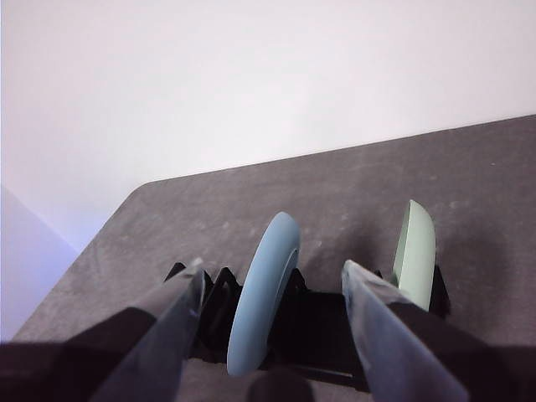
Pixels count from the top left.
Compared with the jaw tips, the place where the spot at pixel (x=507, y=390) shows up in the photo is lower.
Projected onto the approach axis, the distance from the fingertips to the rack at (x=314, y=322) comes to 0.30 m.
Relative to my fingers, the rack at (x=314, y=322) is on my right.
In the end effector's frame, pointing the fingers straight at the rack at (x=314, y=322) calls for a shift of 0.05 m to the right and 0.26 m down.
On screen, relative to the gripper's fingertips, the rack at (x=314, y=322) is lower.
